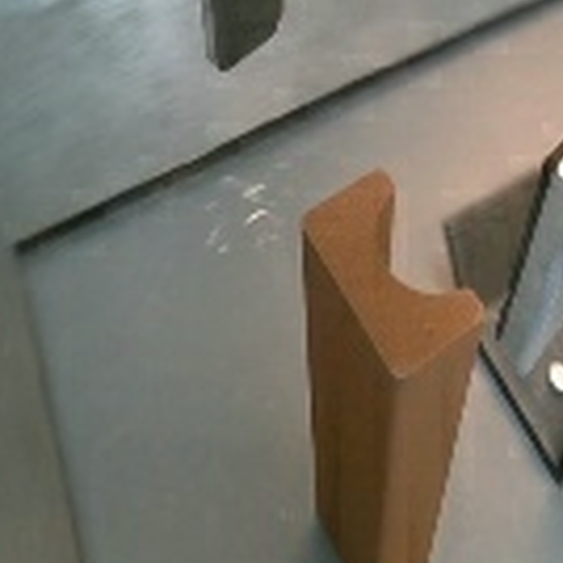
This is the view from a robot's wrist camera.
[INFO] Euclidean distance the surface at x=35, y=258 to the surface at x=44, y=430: 9.4 cm
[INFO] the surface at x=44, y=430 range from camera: 31.9 cm
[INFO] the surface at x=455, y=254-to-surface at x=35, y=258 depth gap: 5.5 cm
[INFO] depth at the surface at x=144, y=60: 38.9 cm
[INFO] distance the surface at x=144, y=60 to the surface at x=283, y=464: 19.5 cm
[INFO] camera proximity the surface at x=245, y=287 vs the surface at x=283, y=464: the surface at x=283, y=464
